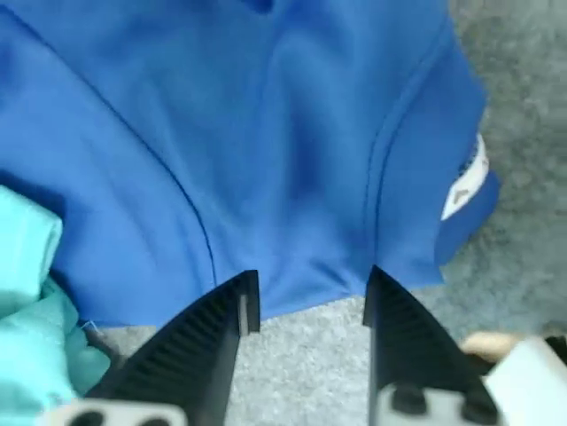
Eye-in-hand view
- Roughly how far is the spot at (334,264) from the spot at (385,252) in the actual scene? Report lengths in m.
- It's about 0.019 meters.
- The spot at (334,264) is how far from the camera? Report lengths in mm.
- Its depth is about 148 millimeters.
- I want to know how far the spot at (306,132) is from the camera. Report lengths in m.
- Roughly 0.140 meters.
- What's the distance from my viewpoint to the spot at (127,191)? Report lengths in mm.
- 150 millimeters from the camera.
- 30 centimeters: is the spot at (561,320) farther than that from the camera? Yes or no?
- no
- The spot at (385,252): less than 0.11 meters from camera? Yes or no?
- no
